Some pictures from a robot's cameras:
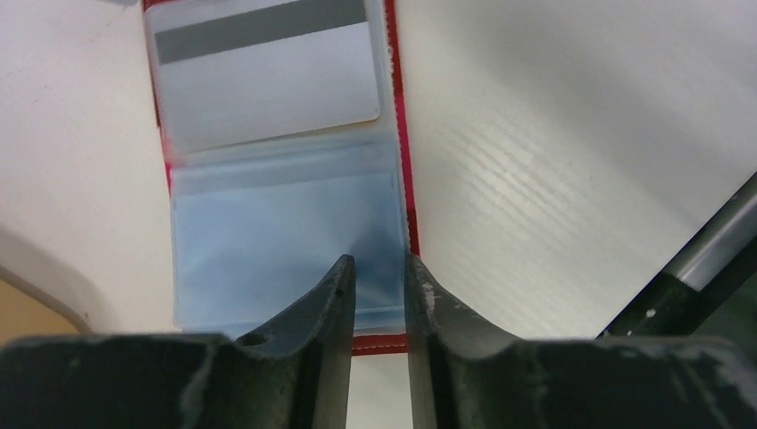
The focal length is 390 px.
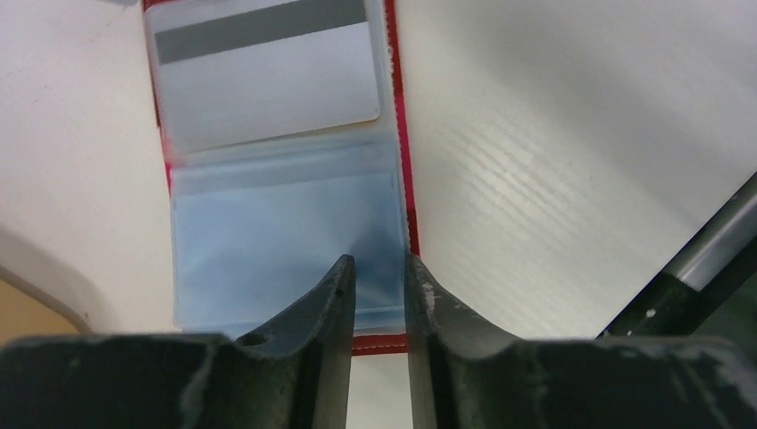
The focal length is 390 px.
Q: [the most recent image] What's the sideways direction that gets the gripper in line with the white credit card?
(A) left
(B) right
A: A
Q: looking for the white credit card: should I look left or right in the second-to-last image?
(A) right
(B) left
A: B
